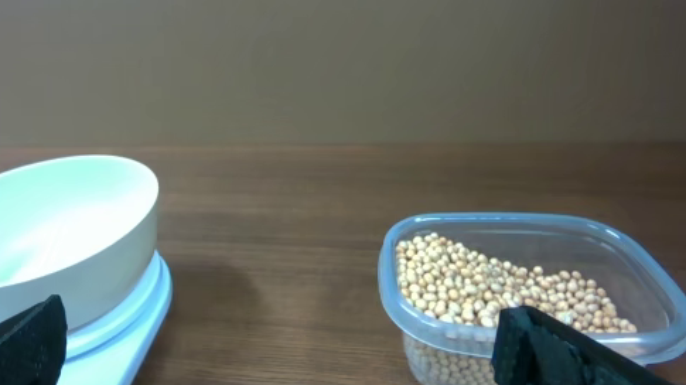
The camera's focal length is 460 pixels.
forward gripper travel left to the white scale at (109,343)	15.5 centimeters
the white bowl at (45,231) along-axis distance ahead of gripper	25.5 centimeters
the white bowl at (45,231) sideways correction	20.8 centimeters to the left
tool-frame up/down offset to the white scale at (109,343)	16.9 centimeters down
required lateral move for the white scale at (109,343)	left
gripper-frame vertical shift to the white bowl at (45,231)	14.6 centimeters down
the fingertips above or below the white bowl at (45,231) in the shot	below
